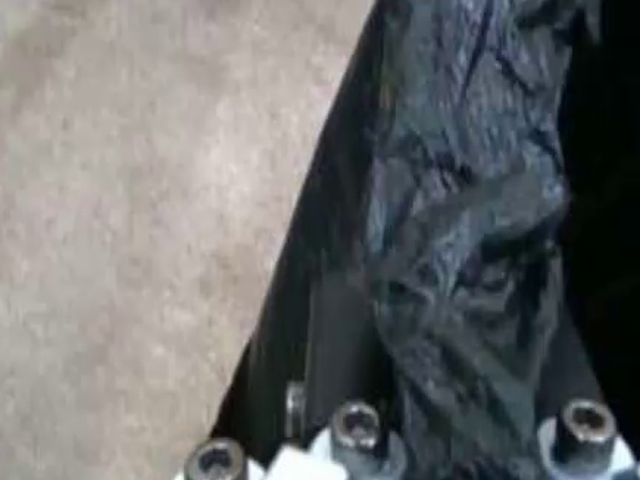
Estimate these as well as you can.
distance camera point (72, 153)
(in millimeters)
roughly 595 mm
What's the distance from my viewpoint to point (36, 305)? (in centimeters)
roughly 50.3 cm
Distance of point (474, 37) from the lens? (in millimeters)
roughly 109 mm
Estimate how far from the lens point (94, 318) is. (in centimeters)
roughly 50.6 cm
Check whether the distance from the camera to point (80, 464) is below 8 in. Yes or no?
no
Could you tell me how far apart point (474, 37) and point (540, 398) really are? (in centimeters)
roughly 4.2 cm
